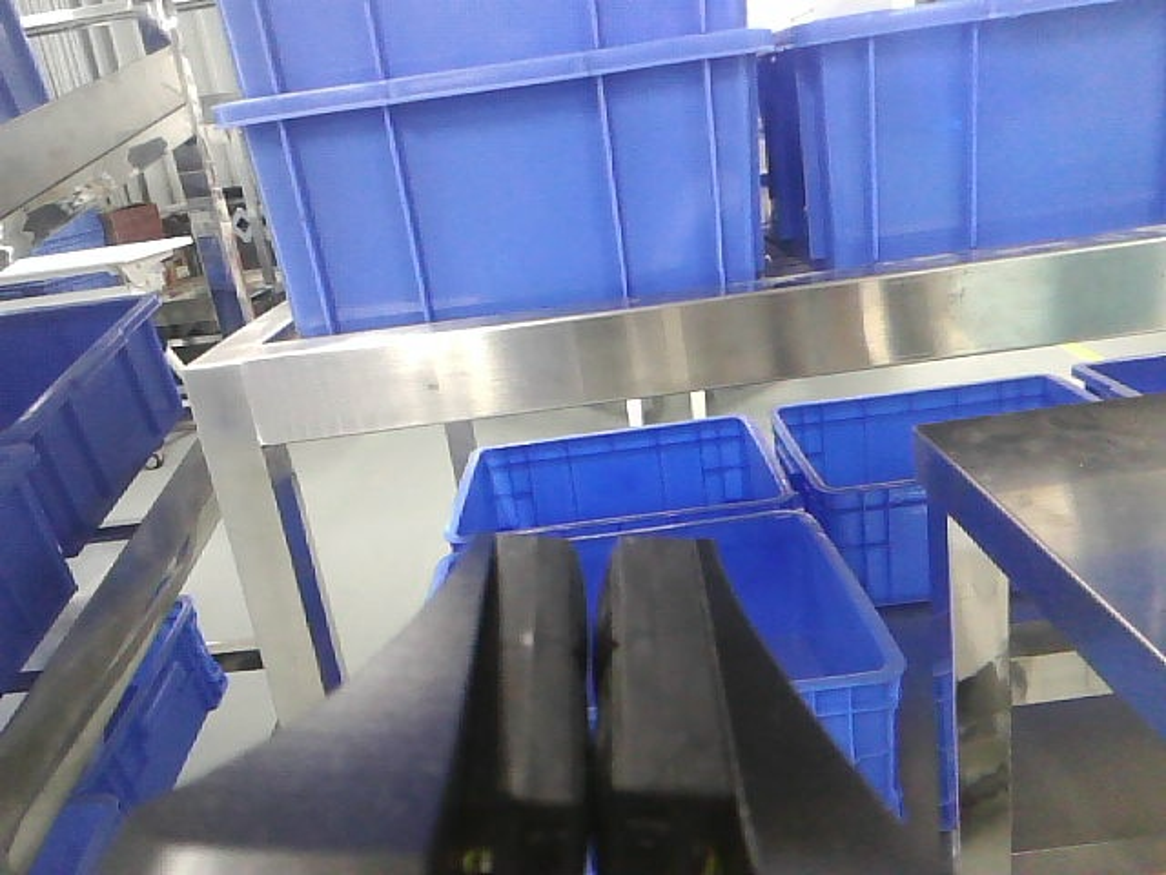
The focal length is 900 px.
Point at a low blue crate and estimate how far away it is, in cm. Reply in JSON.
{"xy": [695, 469], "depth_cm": 137.3}
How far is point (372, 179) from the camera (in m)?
0.581
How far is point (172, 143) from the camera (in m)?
1.089
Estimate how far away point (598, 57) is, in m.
0.538
